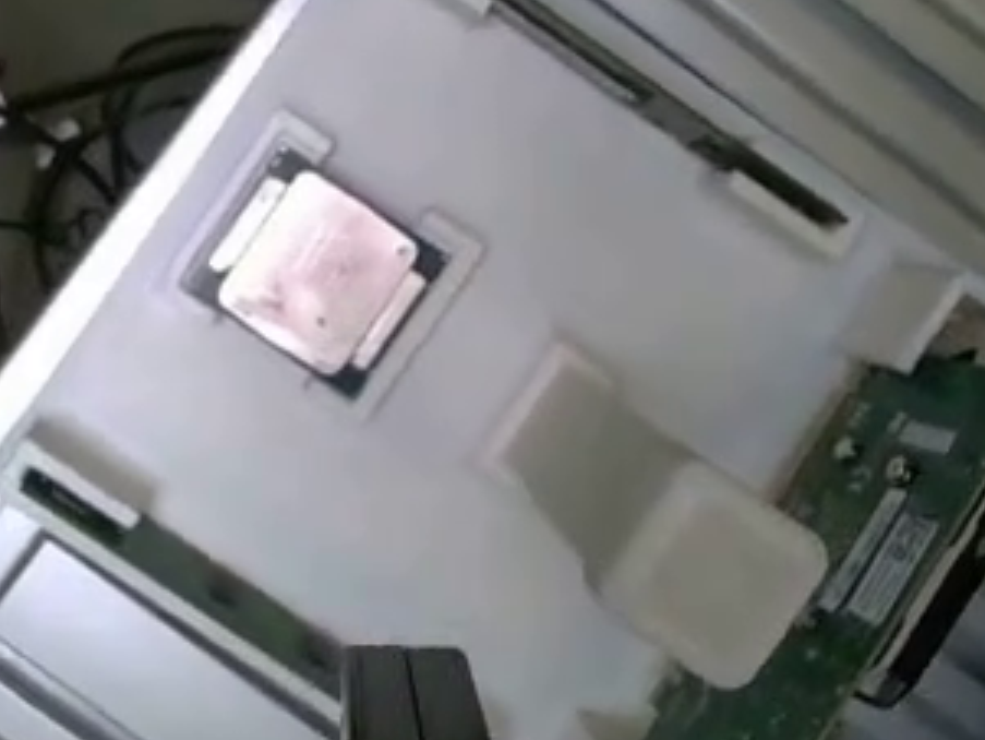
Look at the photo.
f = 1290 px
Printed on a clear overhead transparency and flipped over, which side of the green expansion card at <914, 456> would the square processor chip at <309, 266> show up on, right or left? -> Right
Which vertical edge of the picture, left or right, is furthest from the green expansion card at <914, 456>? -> Left
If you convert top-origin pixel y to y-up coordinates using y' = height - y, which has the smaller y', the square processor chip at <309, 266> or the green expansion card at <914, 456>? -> The green expansion card
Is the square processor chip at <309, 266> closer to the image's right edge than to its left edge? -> No
